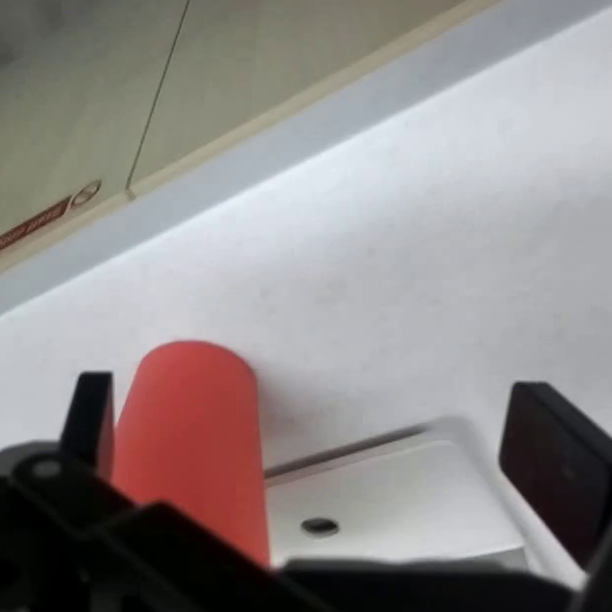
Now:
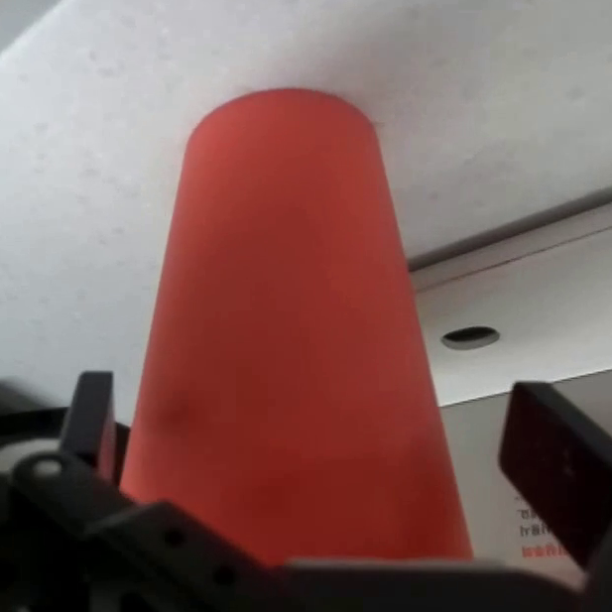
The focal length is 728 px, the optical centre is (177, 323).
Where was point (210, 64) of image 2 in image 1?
[158, 321]
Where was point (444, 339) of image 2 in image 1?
[303, 527]
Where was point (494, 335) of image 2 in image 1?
[336, 528]
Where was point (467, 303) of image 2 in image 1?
[314, 499]
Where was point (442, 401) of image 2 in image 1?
hidden
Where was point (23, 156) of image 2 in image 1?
[33, 358]
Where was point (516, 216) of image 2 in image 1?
[344, 442]
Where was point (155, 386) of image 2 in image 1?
hidden
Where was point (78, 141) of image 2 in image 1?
[71, 353]
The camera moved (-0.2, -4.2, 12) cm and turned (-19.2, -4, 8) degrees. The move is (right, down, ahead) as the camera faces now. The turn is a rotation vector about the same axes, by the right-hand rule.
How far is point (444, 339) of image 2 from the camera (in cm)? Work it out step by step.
Same point in image 1: (303, 527)
Lens distortion: small
With the camera's turn undone = (303, 527) rotated by (19.2, 4, -8) degrees = (361, 257)
Shift in x = 361 - 444 = -83 px
Pixels from centre = 361 - 177 = 184 px
Depth = (focal length · move right - pixels from centre · move ahead) / shift = (728 · (-0.2) - 184 · 12) / (-83) = (-145.6 - 2208) / (-83) = -2353.6 / (-83) = 28.4 cm
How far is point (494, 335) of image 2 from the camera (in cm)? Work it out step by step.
Same point in image 1: (336, 528)
Lens distortion: small
With the camera's turn undone = (336, 528) rotated by (19.2, 4, -8) degrees = (394, 254)
Shift in x = 394 - 494 = -100 px
Pixels from centre = 394 - 177 = 217 px
Depth = (focal length · move right - pixels from centre · move ahead) / shift = (728 · (-0.2) - 217 · 12) / (-100) = (-145.6 - 2604) / (-100) = -2749.6 / (-100) = 27.5 cm
